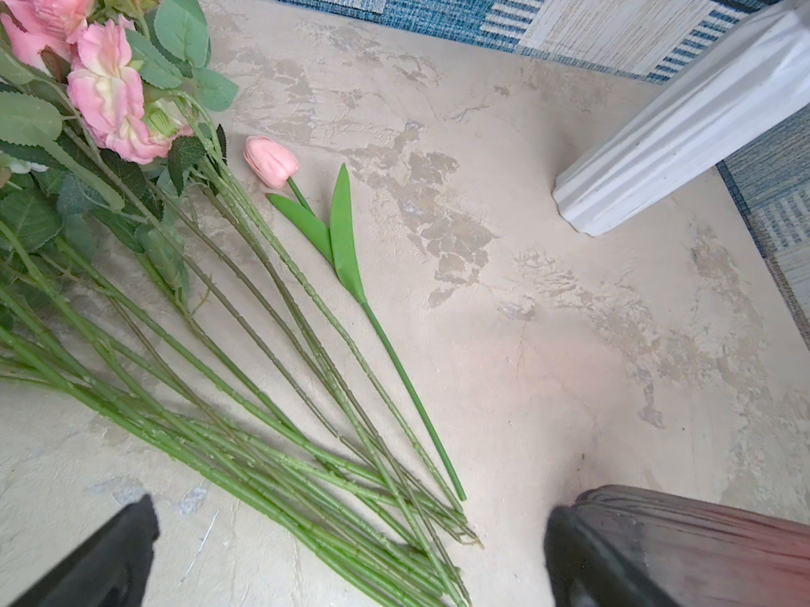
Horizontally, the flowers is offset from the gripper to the left.
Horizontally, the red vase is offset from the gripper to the right.
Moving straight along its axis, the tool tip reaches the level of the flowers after 19.9 cm.
